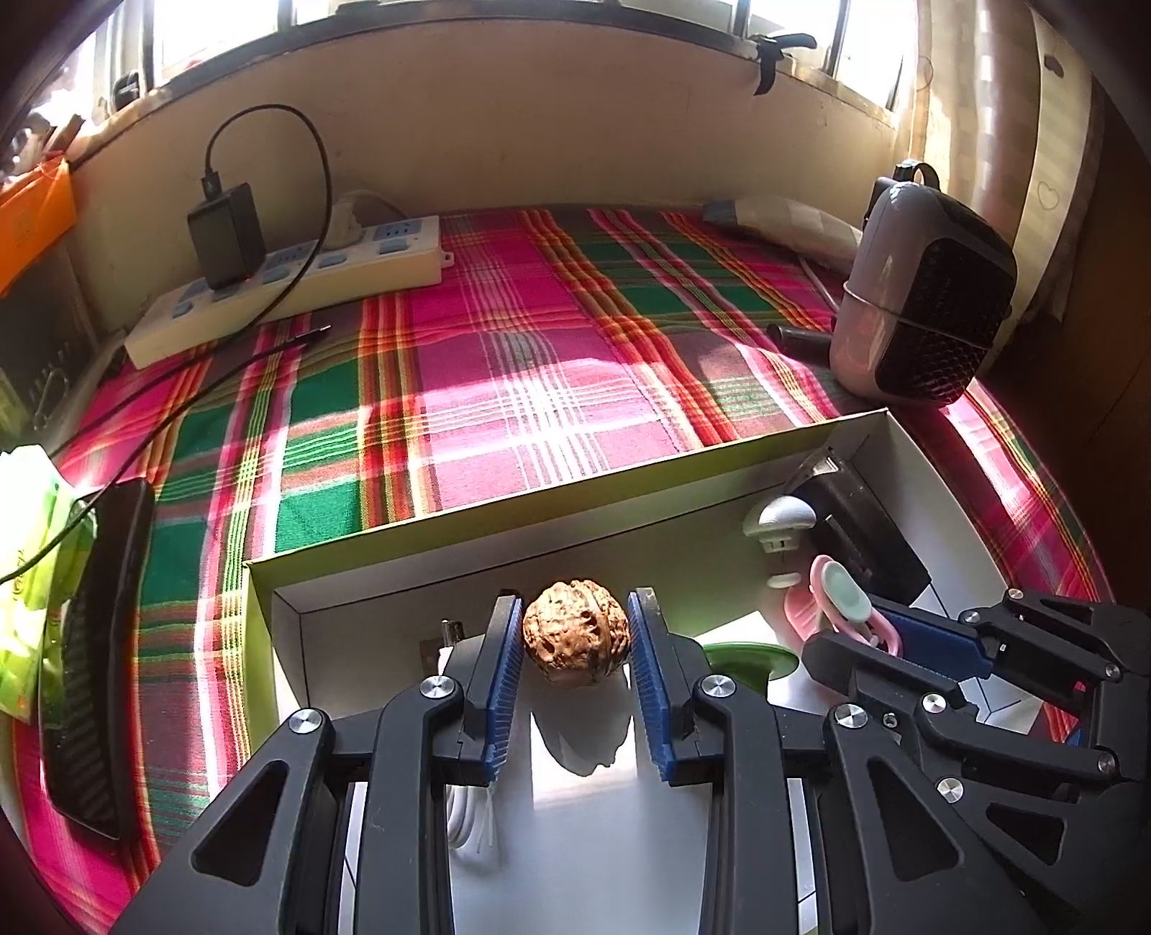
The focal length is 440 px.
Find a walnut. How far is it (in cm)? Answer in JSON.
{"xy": [577, 637], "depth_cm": 10.5}
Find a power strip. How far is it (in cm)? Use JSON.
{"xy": [397, 254], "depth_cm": 23.1}
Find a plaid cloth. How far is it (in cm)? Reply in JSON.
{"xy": [577, 342], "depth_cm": 22.0}
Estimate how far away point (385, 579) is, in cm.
12.0
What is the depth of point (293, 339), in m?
0.206
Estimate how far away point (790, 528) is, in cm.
13.3
